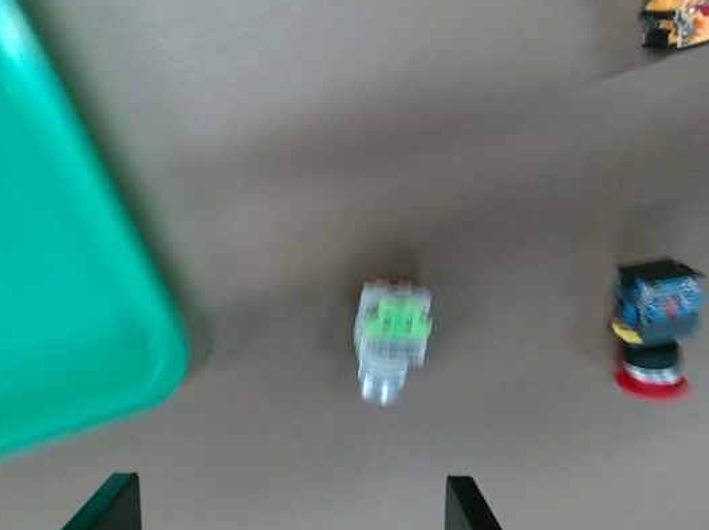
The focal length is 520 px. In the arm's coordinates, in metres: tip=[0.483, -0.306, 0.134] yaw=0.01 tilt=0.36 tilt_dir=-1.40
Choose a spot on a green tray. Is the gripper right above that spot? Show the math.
Green tray: at (38, 328)
Spot straight below the gripper: (292, 299)
Offset right in the picture ≈ -0.141 m
Offset up in the picture ≈ -0.011 m
Picture right, in the arm's axes = (cos(yaw), sin(yaw)) = (cos(0.01), sin(0.01)) = (1.000, 0.010)
Picture up, in the arm's axes = (-sin(yaw), cos(yaw)) = (-0.010, 1.000)
Move = offset right × picture right + offset up × picture up = -0.141 × (1.000, 0.010) + (-0.011) × (-0.010, 1.000) = (-0.141, -0.012) m
Goal = tip + move = (0.483, -0.306) + (-0.141, -0.012) = (0.342, -0.318) m
Length of the move = √((-0.141)² + (-0.012)²) = 0.142 m
Lined up (within 0.02 m)? 0.142 ≥ 0.02, so no
